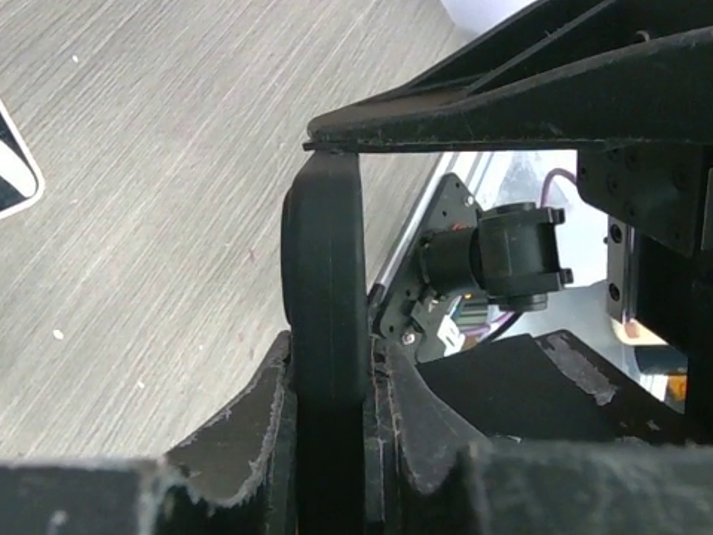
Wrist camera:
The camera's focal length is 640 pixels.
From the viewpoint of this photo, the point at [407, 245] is 604 millimetres away.
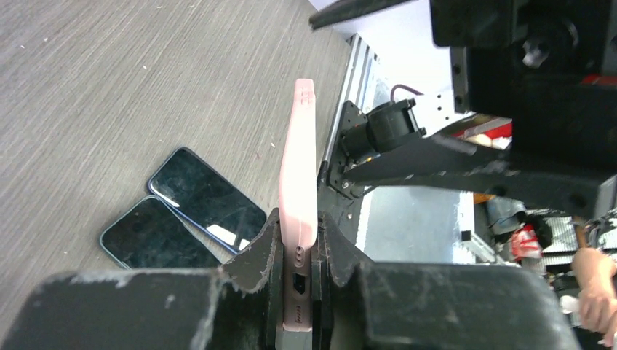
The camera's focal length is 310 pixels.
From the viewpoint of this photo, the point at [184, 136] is 386 millimetres away.
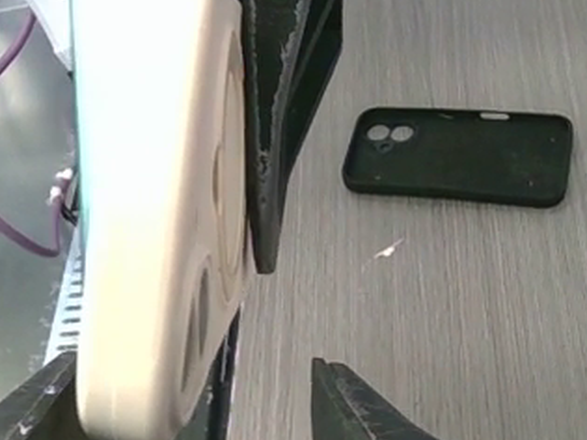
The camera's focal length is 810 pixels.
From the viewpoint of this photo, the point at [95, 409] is 99 millimetres away.
